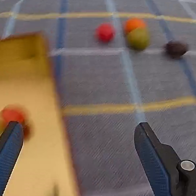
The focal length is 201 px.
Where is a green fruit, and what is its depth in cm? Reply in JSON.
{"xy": [138, 40], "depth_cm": 30.4}
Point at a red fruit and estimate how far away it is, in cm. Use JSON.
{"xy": [105, 32], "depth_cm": 32.5}
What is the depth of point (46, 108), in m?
0.252
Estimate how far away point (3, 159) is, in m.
0.081
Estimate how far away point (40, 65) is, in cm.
30.2
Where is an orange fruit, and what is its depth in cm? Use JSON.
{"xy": [134, 24], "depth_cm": 32.8}
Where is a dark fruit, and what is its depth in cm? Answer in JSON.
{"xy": [177, 49], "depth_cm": 30.0}
